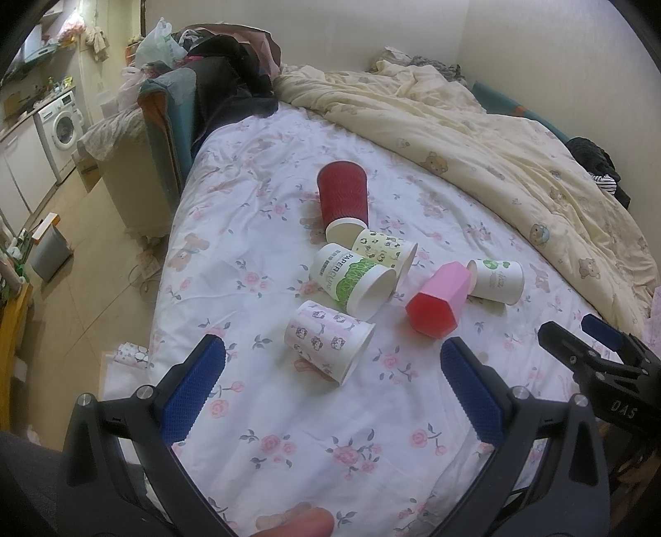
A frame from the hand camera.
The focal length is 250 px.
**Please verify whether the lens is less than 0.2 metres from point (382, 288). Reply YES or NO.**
NO.

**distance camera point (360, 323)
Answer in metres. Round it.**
Looks like 0.23 metres.

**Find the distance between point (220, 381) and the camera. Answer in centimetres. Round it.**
Maybe 22 centimetres.

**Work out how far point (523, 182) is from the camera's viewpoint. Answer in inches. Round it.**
I'd say 20 inches.

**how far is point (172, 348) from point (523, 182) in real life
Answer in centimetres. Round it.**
They're about 80 centimetres apart.

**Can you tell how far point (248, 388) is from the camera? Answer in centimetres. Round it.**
Point (248, 388) sits about 22 centimetres away.

